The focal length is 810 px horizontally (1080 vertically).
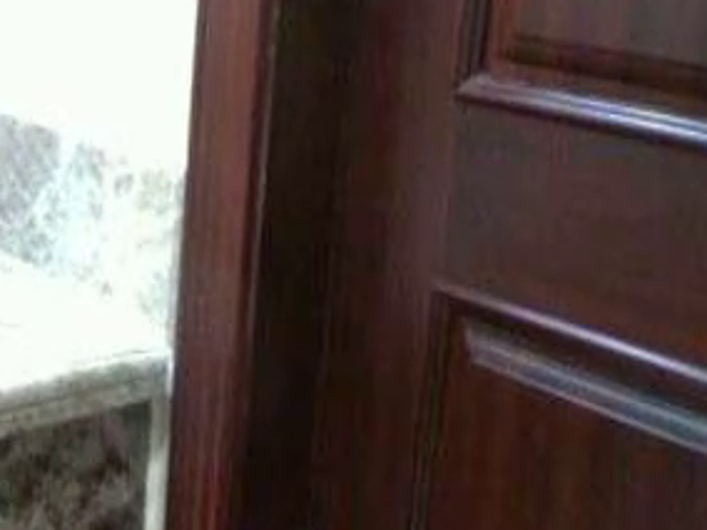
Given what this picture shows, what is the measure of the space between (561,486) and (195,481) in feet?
1.09

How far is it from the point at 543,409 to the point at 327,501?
0.25m

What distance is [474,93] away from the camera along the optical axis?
0.70m

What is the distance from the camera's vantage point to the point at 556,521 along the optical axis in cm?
67.7

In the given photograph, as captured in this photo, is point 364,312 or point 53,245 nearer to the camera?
point 364,312

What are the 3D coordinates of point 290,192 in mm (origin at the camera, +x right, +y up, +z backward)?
(-54, 48, -751)

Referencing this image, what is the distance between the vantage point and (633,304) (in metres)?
0.63

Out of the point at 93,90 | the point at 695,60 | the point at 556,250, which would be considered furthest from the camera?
the point at 93,90

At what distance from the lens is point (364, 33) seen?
77.1cm

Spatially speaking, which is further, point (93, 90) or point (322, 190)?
point (93, 90)

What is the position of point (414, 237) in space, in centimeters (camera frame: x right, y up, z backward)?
(5.8, 1.9, -75.0)

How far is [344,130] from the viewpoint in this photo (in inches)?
30.99

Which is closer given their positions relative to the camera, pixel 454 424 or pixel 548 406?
pixel 548 406

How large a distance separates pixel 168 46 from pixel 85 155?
12.7 centimetres

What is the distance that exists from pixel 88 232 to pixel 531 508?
1.541ft

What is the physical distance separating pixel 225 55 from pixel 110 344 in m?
0.21

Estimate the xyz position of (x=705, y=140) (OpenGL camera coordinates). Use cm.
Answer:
(26.6, 7.1, -58.7)

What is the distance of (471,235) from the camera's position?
71.4 centimetres

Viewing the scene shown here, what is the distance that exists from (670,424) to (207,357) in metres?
0.40

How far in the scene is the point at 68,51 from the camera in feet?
2.87

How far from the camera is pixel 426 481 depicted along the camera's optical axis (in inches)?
29.79

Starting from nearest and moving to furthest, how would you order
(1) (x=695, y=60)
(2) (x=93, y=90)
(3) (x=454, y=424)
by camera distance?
(1) (x=695, y=60), (3) (x=454, y=424), (2) (x=93, y=90)

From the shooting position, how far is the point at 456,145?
71.9 centimetres
